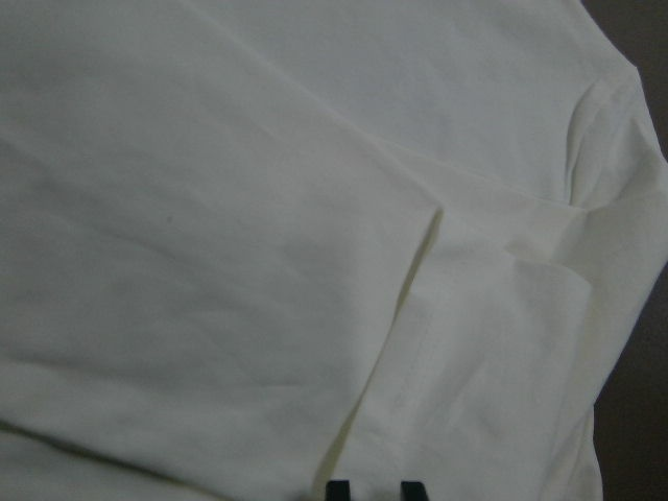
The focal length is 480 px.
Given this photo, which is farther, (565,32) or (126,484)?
(565,32)

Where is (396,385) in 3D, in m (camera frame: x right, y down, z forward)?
(0.023, 0.051, 0.179)

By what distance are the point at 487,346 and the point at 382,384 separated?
5.0 cm

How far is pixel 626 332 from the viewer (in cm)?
20.6

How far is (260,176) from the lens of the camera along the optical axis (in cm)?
16.6

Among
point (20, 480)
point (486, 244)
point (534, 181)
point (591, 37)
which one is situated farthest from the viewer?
point (591, 37)

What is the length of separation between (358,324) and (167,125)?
9.4cm

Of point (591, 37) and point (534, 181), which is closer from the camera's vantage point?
point (534, 181)

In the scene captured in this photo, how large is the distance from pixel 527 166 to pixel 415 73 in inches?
2.81

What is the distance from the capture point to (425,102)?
0.667 ft

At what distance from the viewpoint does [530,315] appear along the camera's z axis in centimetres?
20.1

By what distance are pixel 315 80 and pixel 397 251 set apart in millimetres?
71

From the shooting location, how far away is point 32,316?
0.432 feet

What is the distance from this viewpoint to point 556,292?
0.666 feet

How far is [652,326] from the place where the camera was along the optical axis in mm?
260

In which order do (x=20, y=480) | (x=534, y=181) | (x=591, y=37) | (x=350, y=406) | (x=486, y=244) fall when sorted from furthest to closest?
(x=591, y=37) > (x=534, y=181) > (x=486, y=244) > (x=350, y=406) > (x=20, y=480)

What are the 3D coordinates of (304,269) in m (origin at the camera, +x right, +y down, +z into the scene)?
(-0.011, 0.007, 0.170)

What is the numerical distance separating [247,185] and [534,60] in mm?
163

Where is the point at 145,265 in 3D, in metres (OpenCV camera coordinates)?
(-0.057, 0.005, 0.146)

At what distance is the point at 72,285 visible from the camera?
0.137 meters

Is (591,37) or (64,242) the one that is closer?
(64,242)

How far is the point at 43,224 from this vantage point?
0.444ft

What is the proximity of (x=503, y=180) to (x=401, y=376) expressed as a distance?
0.336ft
